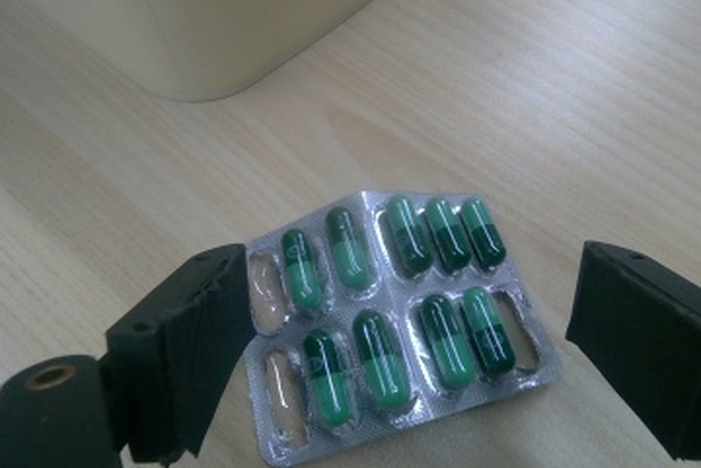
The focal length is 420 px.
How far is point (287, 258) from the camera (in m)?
0.10
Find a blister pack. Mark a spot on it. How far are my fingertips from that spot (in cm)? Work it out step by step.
Where the fingertips would meet: at (406, 258), depth ≈ 11.2 cm
Blister pack: at (400, 338), depth ≈ 9.4 cm
Forward = object depth - fingertip depth = 9.4 - 11.2 = -1.8 cm
Right of the fingertips ≈ -0.3 cm
Down from the fingertips ≈ 1.7 cm
Total distance = √(forward² + right² + down²) = √((-1.8)² + (-0.3)² + 1.7²) = 2.5 cm
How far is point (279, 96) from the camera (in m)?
0.14
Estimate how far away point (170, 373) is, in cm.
6.1
